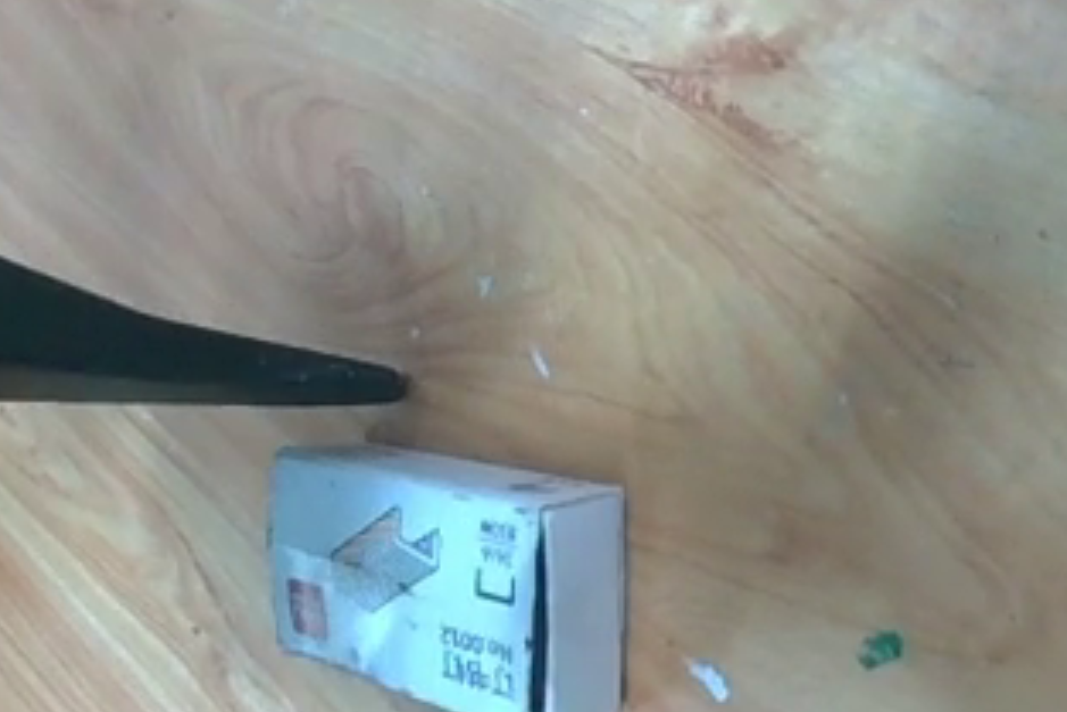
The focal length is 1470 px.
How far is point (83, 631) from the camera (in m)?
0.30
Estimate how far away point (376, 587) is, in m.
0.20
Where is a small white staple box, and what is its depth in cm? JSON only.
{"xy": [448, 560], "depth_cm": 18.8}
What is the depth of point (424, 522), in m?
0.19
